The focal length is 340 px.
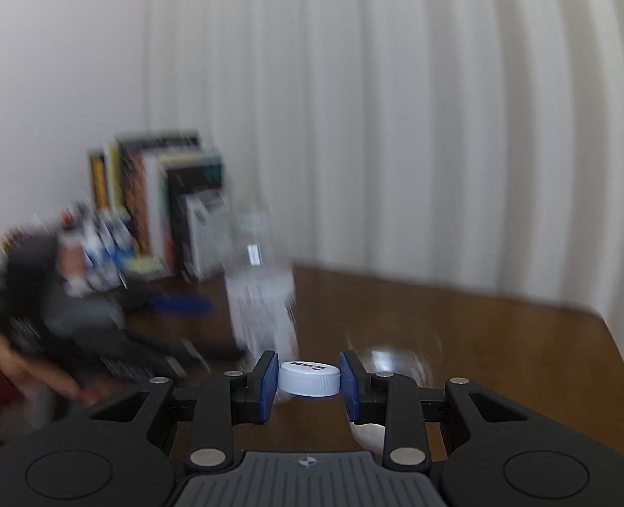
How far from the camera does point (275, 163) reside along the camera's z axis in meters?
0.71

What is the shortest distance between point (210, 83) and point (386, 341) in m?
0.69

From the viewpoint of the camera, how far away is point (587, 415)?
0.750 feet

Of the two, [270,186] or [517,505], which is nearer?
[517,505]

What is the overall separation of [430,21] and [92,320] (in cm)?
66.4

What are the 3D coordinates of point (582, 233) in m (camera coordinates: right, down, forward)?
(0.454, -0.041, 0.444)

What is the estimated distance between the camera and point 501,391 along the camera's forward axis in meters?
0.29

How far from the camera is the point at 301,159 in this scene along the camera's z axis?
2.323 ft

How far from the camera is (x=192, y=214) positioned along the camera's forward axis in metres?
0.59

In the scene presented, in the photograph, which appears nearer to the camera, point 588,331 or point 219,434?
point 219,434

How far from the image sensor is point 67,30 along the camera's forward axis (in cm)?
60.8

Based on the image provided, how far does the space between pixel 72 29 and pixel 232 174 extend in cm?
67.0

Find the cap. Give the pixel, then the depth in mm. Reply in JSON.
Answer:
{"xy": [309, 378], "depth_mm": 120}

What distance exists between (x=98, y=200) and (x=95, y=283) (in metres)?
0.19

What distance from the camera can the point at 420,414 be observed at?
0.233 ft

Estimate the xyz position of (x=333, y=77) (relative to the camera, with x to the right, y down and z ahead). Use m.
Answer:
(0.042, -0.346, 0.612)

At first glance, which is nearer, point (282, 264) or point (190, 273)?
point (282, 264)

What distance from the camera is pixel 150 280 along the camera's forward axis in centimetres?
59.8
